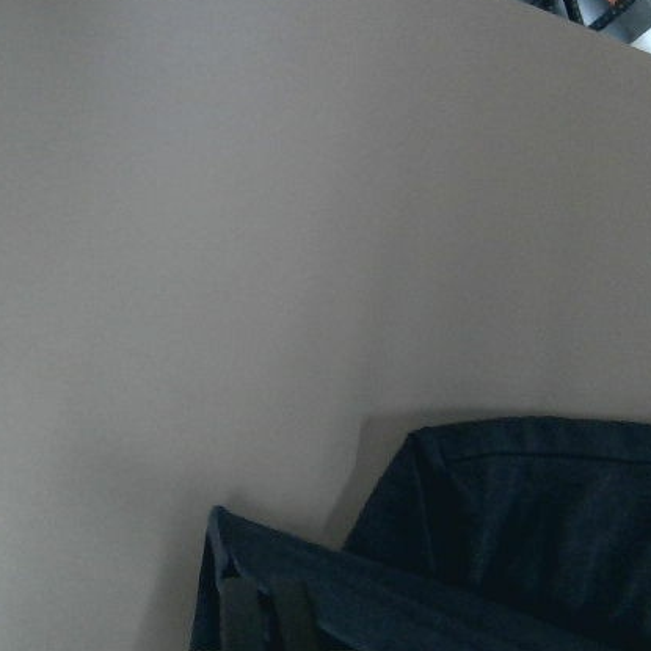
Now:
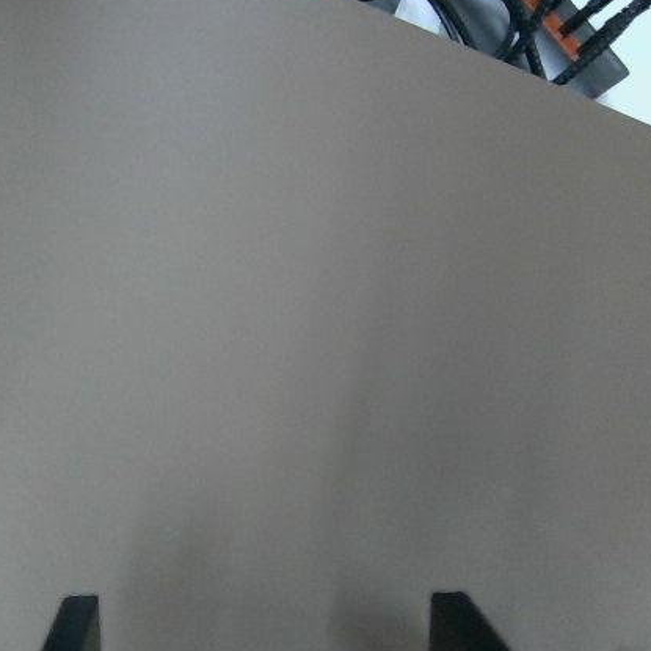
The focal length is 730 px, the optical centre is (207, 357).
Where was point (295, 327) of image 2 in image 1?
[334, 291]
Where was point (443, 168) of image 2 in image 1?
[480, 123]
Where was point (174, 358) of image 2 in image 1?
[215, 327]
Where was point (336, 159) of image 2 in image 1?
[371, 117]
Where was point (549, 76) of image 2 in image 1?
[587, 21]
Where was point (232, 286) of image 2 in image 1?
[270, 252]
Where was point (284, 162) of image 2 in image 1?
[319, 123]
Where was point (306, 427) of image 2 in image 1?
[347, 391]
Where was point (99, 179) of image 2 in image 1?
[133, 147]
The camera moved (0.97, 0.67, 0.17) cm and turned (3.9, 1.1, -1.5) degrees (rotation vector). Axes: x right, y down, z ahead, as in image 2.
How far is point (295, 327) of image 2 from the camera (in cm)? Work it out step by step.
Same point in image 1: (334, 291)
Lens distortion: small
With the camera's turn undone = (334, 291) rotated by (-3.9, -1.1, 1.5) degrees = (320, 344)
Disparity in x = 320 - 295 = 25 px
Pixels from centre = 320 - 207 = 113 px
Depth = (focal length * move right - pixels from centre * move ahead) / disparity = (730 * 0.97 - 113 * 0.17) / 25 = (708.1 - 19.21) / 25 = 688.89 / 25 = 27.6 cm
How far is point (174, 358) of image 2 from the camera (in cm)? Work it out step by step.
Same point in image 1: (215, 327)
Lens distortion: small
With the camera's turn undone = (215, 327) rotated by (-3.9, -1.1, 1.5) degrees = (201, 377)
Disparity in x = 201 - 174 = 27 px
Pixels from centre = 201 - 207 = -6 px
Depth = (focal length * move right - pixels from centre * move ahead) / disparity = (730 * 0.97 - (-6) * 0.17) / 27 = (708.1 - (-1.02)) / 27 = 709.12 / 27 = 26.3 cm
